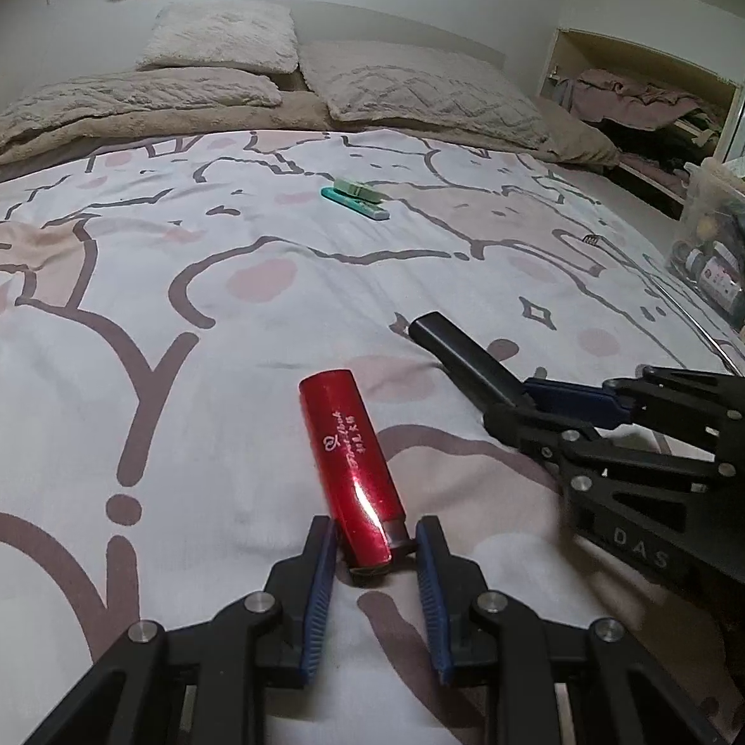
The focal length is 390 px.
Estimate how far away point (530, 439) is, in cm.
14.2
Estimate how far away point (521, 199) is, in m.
0.466
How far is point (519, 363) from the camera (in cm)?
19.6
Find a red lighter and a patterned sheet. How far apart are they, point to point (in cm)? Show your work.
Red lighter: pixel (360, 489), depth: about 12.1 cm
Patterned sheet: pixel (121, 466), depth: about 12.0 cm
Gap in the image plane: about 8.8 cm
Depth gap = 12.1 - 12.0 = 0.1 cm
Total distance = sqrt(gap in the image plane^2 + depth gap^2) = sqrt(8.8^2 + 0.1^2) = 8.8 cm
